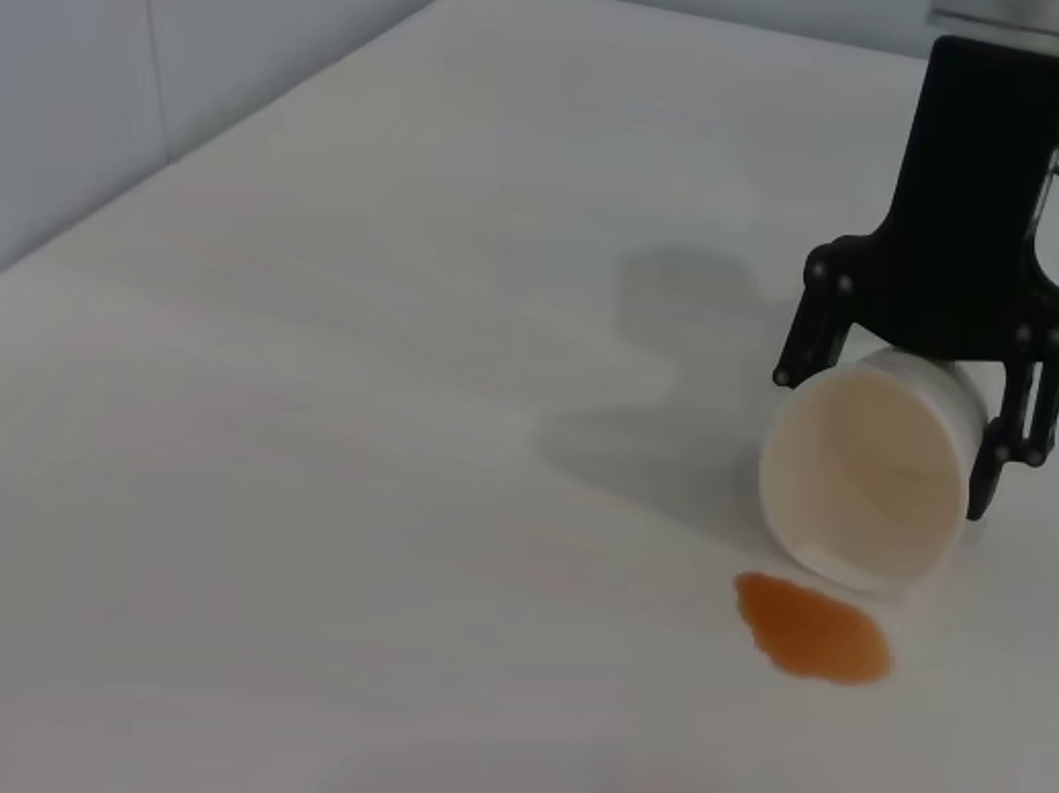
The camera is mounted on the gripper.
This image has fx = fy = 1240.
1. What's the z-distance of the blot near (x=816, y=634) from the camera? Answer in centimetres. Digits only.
39.2
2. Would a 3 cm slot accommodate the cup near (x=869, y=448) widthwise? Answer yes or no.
no
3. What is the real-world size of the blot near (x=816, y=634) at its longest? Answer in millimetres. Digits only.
49
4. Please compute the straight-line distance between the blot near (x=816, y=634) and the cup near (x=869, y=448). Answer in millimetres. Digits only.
63
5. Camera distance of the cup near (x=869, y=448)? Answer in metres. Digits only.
0.403
